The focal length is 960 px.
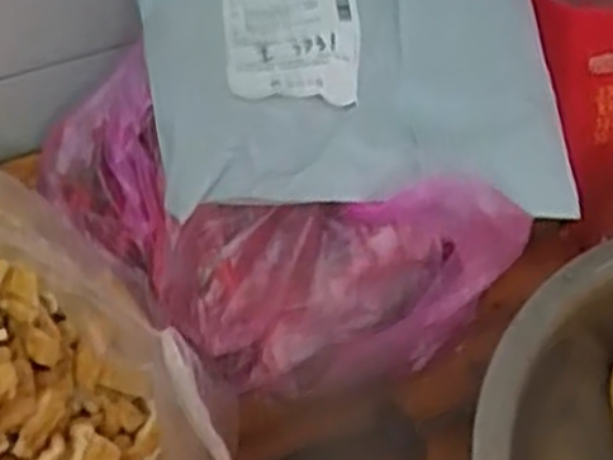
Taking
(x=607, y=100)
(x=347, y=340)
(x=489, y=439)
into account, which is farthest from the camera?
(x=607, y=100)

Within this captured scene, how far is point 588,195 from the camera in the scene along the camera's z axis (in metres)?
0.67

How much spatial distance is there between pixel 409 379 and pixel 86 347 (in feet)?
0.72

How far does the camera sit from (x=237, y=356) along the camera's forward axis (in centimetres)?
54.9

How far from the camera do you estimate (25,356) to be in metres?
0.49

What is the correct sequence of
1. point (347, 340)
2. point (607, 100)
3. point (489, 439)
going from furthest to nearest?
1. point (607, 100)
2. point (347, 340)
3. point (489, 439)

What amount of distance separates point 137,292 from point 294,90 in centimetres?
16.1

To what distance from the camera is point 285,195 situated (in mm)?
505

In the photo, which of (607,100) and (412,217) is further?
(607,100)

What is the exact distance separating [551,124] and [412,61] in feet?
0.28

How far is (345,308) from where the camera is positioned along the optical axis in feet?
1.69

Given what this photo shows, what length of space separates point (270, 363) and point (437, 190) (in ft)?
0.46

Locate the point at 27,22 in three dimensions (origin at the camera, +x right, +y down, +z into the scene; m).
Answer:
(-0.195, -0.145, 0.663)

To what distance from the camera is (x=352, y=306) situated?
518mm

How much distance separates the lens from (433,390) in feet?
2.07

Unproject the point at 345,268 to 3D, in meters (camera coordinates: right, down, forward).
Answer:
(0.021, 0.020, 0.518)

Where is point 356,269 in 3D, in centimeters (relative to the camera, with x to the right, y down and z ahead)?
(2.7, 2.1, 51.9)

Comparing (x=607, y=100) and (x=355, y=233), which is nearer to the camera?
(x=355, y=233)

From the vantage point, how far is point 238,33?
0.54 m

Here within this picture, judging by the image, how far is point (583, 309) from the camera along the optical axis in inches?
22.80

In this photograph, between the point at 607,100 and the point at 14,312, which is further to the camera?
the point at 607,100

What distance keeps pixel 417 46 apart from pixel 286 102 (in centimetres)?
8.8

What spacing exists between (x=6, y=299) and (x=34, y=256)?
3.4 centimetres
